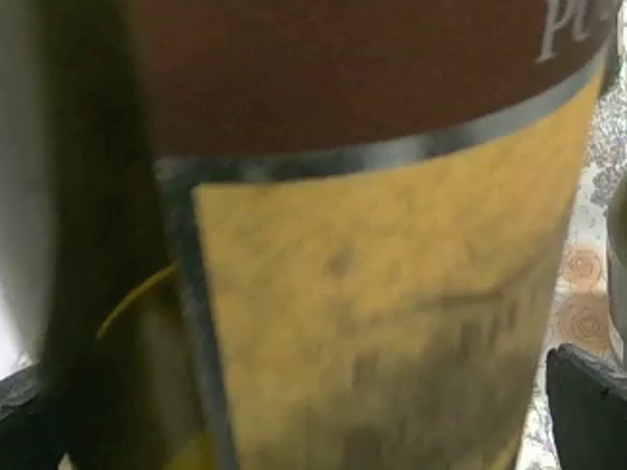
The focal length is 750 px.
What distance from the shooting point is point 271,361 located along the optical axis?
6.1 cm

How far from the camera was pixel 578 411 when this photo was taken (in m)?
0.13

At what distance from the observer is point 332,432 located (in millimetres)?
68

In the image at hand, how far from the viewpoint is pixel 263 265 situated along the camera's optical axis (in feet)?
0.18

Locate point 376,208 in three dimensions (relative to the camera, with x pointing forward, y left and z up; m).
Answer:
(0.054, -0.005, 0.002)

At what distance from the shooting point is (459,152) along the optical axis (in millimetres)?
54

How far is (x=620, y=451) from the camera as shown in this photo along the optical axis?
4.29 inches

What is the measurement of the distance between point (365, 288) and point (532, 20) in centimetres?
2.3

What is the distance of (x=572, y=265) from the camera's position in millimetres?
513

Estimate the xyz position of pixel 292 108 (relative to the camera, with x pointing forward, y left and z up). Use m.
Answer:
(0.048, 0.001, 0.008)

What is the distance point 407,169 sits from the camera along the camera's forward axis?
2.06 inches

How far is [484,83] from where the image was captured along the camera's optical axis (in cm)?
5.1

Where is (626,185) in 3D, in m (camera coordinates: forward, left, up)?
(0.322, -0.136, 0.022)
